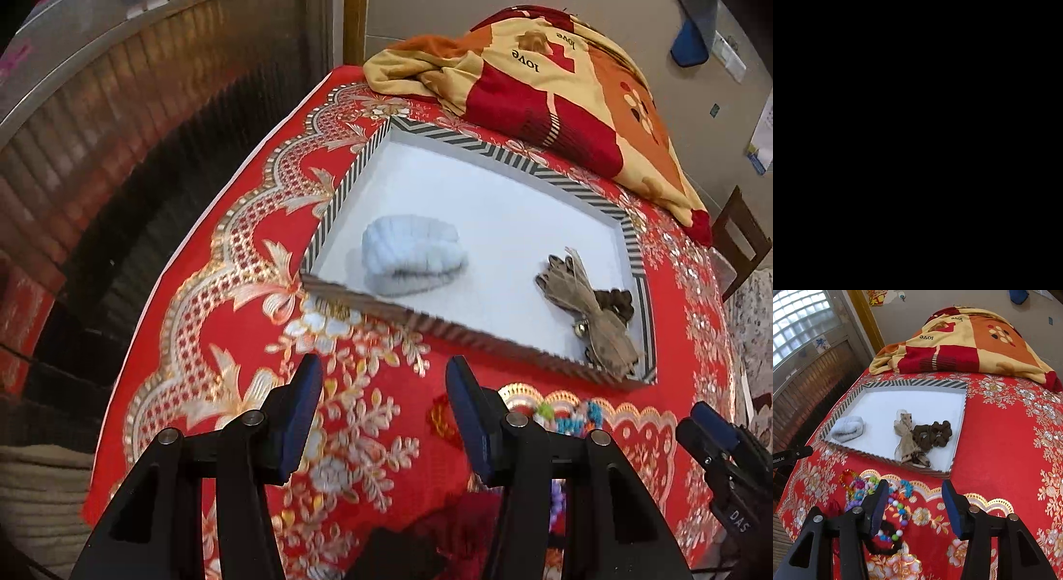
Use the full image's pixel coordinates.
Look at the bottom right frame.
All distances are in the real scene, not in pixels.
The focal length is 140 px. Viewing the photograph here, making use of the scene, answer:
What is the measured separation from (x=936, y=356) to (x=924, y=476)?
36.9 cm

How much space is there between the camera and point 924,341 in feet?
1.455

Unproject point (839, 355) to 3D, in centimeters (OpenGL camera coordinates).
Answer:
(-38.9, 41.6, -53.0)

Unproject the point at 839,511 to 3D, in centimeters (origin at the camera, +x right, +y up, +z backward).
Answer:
(-12.8, -12.1, -17.0)

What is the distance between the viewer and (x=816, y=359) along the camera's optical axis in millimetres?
413

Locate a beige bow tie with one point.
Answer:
(907, 442)

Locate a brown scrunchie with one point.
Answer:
(934,433)

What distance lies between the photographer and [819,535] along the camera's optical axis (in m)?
0.043

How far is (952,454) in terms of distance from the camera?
22.8cm

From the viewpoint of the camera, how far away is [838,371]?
1.823 ft

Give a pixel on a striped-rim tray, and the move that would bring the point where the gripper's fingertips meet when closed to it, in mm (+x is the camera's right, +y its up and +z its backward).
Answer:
[912, 382], offset (-11, 190, -228)

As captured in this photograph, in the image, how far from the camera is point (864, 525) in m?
0.062

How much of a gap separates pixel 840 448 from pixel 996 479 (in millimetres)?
316

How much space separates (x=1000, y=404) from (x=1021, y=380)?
0.613 feet

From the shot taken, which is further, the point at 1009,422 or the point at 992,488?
the point at 1009,422

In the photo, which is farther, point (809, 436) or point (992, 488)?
point (809, 436)

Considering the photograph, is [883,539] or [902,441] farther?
[902,441]

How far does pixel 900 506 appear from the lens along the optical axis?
7.29 inches

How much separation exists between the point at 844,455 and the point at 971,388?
362 mm

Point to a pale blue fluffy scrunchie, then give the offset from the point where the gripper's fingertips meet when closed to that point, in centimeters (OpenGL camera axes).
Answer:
[848, 428], offset (-15.8, 6.6, -16.7)

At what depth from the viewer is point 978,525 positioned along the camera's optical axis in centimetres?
5.9
